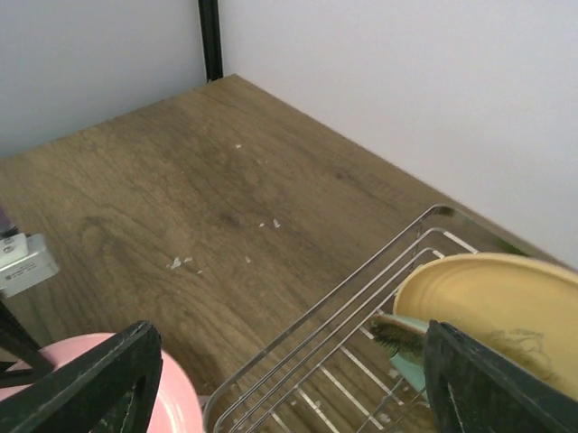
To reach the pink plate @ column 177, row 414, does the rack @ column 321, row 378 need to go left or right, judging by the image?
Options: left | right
left
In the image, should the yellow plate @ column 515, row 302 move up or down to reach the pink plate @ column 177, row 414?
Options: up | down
down
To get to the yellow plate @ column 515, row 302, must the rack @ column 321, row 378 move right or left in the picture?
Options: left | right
right
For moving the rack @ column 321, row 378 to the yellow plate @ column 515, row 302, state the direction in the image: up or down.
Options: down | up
up
